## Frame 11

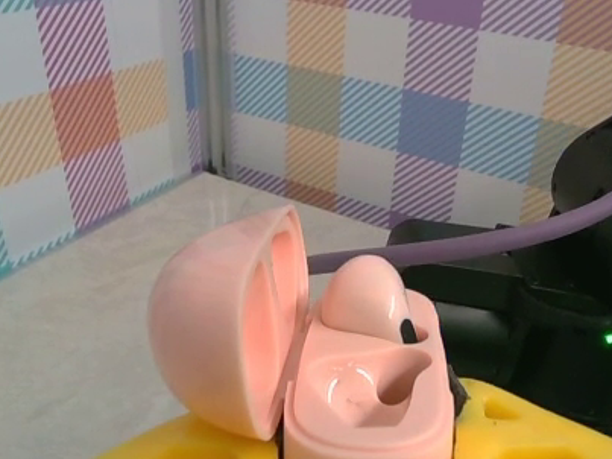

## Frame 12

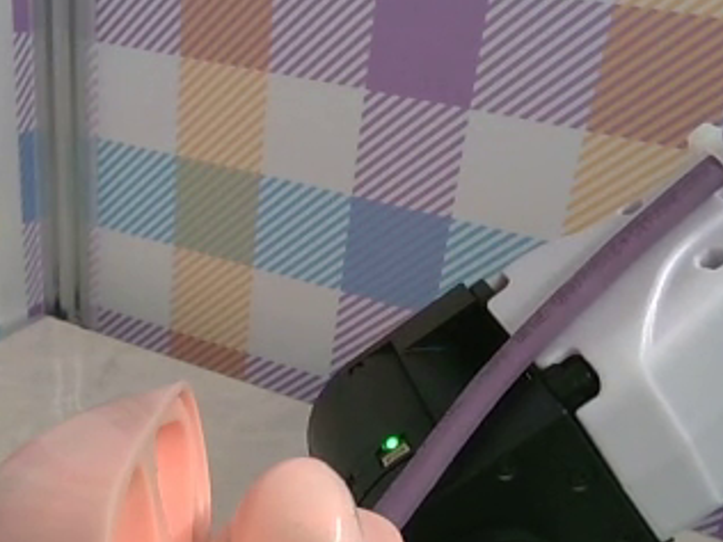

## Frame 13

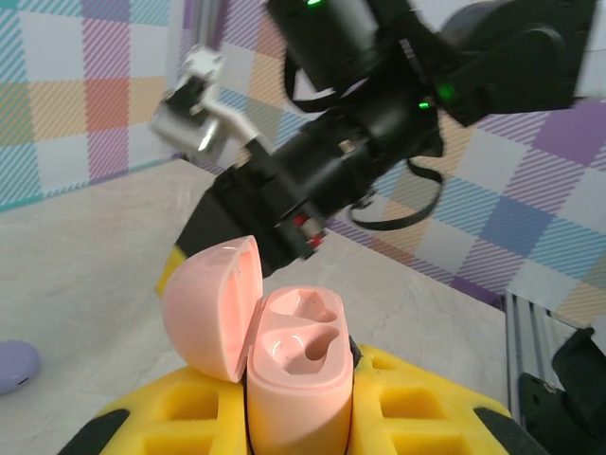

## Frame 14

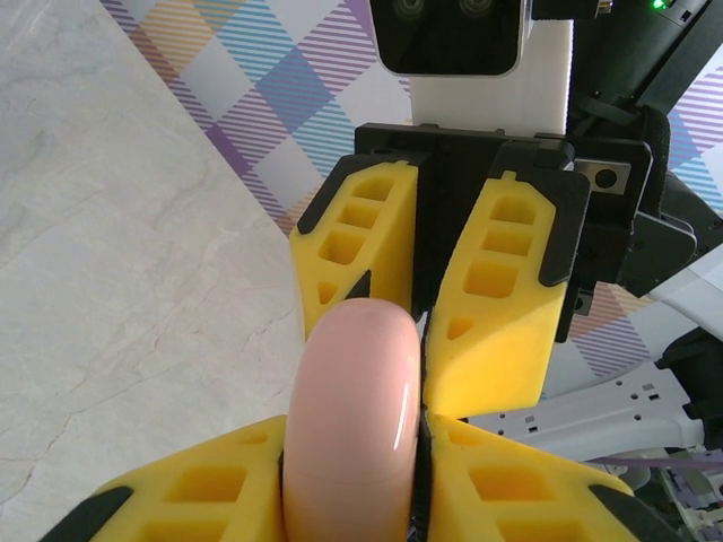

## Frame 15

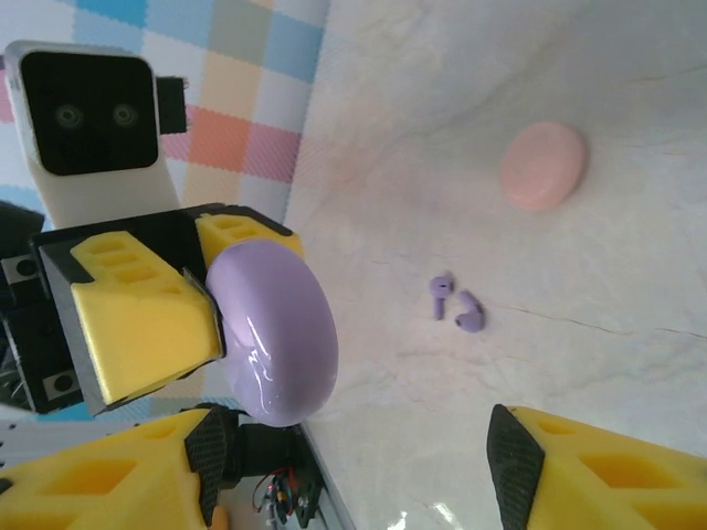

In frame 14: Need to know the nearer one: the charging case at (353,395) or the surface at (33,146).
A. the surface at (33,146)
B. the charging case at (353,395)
B
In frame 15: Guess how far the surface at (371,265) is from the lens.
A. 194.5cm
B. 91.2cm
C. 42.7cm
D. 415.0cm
C
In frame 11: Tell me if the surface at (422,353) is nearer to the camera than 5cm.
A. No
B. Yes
A
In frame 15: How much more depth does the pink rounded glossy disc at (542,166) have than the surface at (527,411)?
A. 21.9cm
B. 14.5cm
B
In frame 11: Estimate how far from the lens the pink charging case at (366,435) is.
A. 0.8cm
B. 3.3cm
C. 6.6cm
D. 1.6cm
C
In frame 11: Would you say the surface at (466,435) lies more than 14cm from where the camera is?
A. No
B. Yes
A
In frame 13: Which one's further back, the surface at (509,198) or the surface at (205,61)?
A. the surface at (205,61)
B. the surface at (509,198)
B
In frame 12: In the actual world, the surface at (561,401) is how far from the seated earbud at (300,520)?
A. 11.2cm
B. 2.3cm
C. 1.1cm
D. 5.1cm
A
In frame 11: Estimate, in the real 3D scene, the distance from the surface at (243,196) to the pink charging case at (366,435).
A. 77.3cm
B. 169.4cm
A
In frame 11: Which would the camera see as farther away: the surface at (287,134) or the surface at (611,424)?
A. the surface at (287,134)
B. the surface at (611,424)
A
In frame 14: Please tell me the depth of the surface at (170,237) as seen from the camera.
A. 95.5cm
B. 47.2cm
B
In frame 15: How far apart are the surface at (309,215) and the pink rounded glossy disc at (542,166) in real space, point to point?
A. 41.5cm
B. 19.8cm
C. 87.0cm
A
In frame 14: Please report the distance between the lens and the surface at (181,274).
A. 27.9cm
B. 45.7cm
B
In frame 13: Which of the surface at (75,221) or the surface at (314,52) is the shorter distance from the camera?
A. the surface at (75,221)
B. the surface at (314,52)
B
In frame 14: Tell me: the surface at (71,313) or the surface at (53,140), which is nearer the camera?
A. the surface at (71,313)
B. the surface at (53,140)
A
